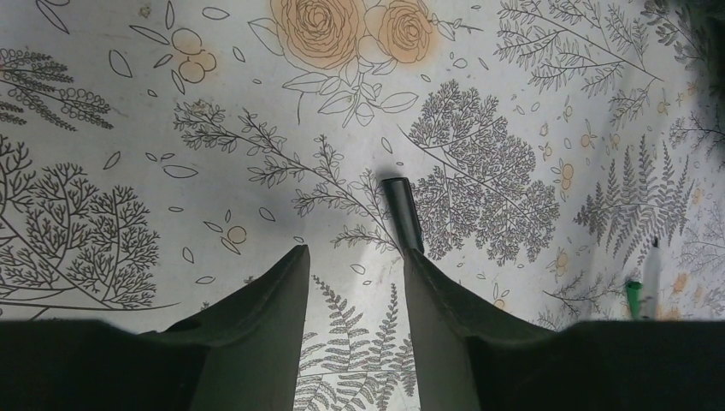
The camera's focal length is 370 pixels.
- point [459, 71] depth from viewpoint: 0.18 metres
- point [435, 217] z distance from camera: 0.19 metres
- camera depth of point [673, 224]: 0.31 metres
